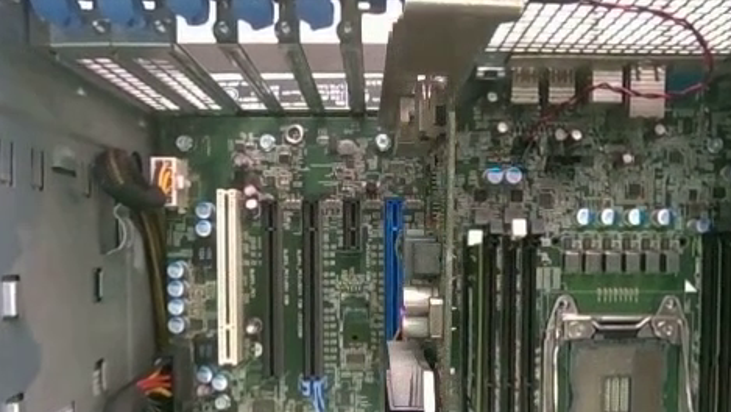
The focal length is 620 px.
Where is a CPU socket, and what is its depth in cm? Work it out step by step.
Position in the image: (614, 394)
Edges: (541, 393), (691, 393)
Apparent size = 691 - 541 = 150 px
Real size ≈ 7.9 cm
Depth = focal length * real size / apparent size = 620 * 7.9 / 150 = 32.7 cm
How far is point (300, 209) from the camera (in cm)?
31.2
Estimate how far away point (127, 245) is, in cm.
27.3
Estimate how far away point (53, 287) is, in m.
0.220
